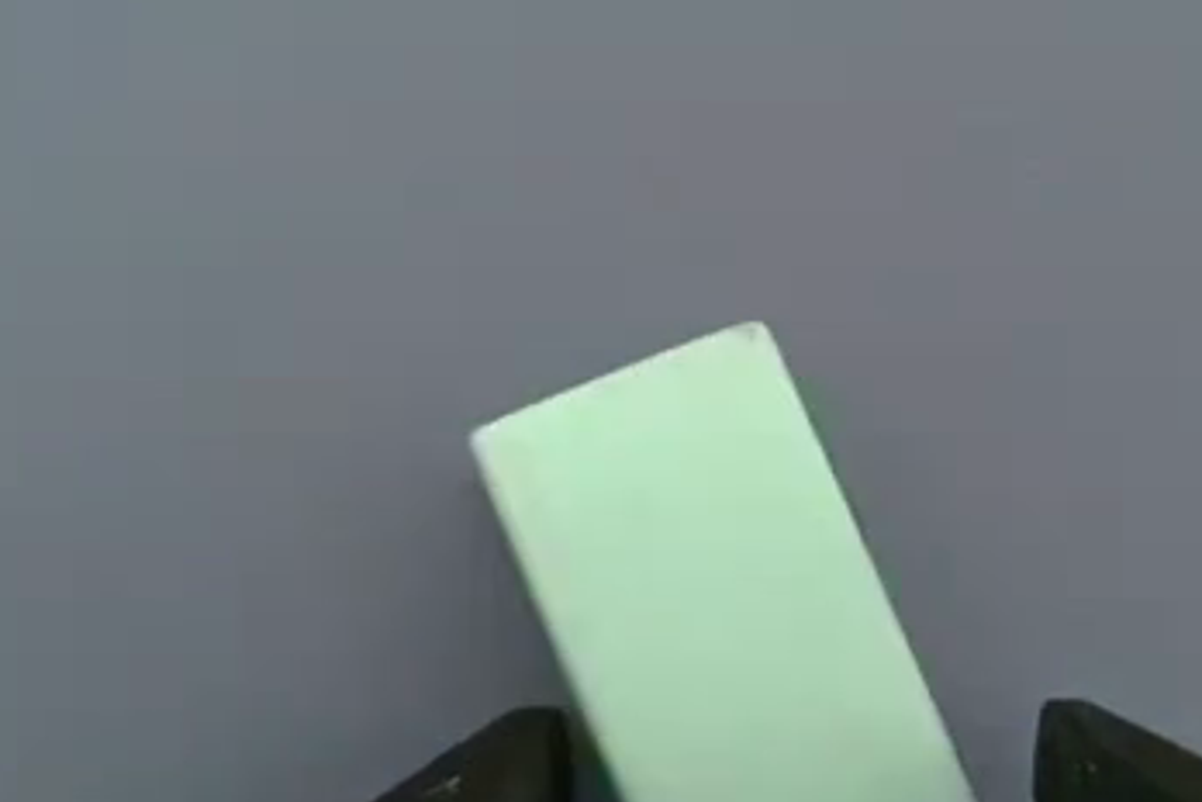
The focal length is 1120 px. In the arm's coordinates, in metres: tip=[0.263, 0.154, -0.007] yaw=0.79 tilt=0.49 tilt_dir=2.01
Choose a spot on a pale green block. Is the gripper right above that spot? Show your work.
Pale green block: pixel (747, 675)
Where the gripper would land: (793, 763)
Error right in the image: about -0.009 m
Error up in the image: about 0.008 m
Image right, in the arm's axes = (cos(yaw), sin(yaw)) = (cos(0.79), sin(0.79)) = (0.704, 0.710)
Image up, in the arm's axes = (-sin(yaw), cos(yaw)) = (-0.710, 0.704)
Move = error right * image right + error up * image up = -0.009 * (0.704, 0.710) + 0.008 * (-0.710, 0.704) = (-0.012, -0.001) m
Target = tip + move = (0.263, 0.154) + (-0.012, -0.001) = (0.251, 0.153) m
Length of the move = sqrt((-0.012)^2 + (-0.001)^2) = 0.012 m
Lined up (within 0.02 m)? 0.012 < 0.02, so yes
